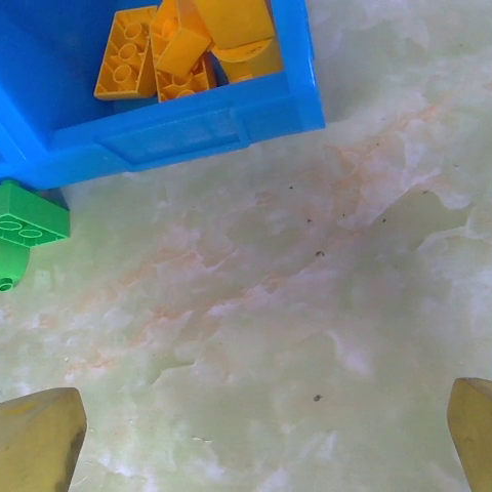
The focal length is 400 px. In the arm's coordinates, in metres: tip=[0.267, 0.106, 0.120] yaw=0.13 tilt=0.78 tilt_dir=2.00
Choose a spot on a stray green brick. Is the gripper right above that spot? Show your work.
Stray green brick: pixel (5, 212)
Going straight down, the gripper lands at: (329, 385)
Error right in the picture ≈ -0.161 m
Error up in the picture ≈ 0.091 m
Picture right, in the arm's axes = (cos(yaw), sin(yaw)) = (cos(0.13), sin(0.13)) = (0.992, 0.130)
Picture up, in the arm's axes = (-sin(yaw), cos(yaw)) = (-0.130, 0.992)
Move = error right × picture right + error up × picture up = -0.161 × (0.992, 0.130) + 0.091 × (-0.130, 0.992) = (-0.172, 0.069) m
Target = tip + move = (0.267, 0.106) + (-0.172, 0.069) = (0.095, 0.175) m
Length of the move = √((-0.172)² + 0.069²) = 0.185 m
Lined up (within 0.02 m)? 0.185 ≥ 0.02, so no
